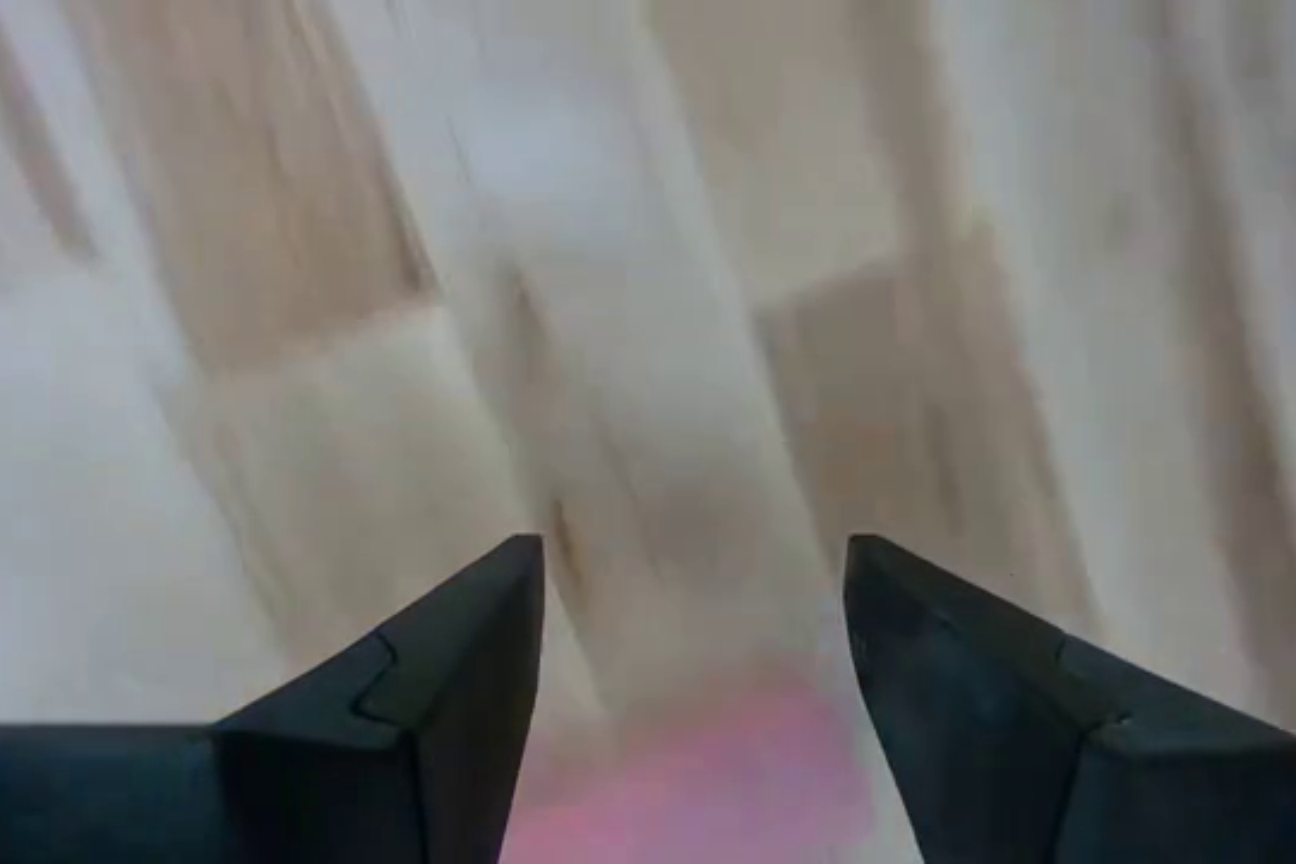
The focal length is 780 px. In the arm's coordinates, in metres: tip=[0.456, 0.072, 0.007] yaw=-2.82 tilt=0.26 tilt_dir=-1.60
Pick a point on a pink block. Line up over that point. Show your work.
Pink block: pixel (685, 774)
Where the gripper would land: (687, 549)
Error right in the picture ≈ 0.001 m
Error up in the picture ≈ -0.039 m
Picture right, in the arm's axes = (cos(yaw), sin(yaw)) = (cos(-2.82), sin(-2.82)) = (-0.949, -0.316)
Picture up, in the arm's axes = (-sin(yaw), cos(yaw)) = (0.316, -0.949)
Move = error right × picture right + error up × picture up = 0.001 × (-0.949, -0.316) + (-0.039) × (0.316, -0.949) = (-0.013, 0.037) m
Goal = tip + move = (0.456, 0.072) + (-0.013, 0.037) = (0.443, 0.109) m
Length of the move = √((-0.013)² + 0.037²) = 0.039 m
Lined up already (within 0.02 m)? 0.039 ≥ 0.02, so no
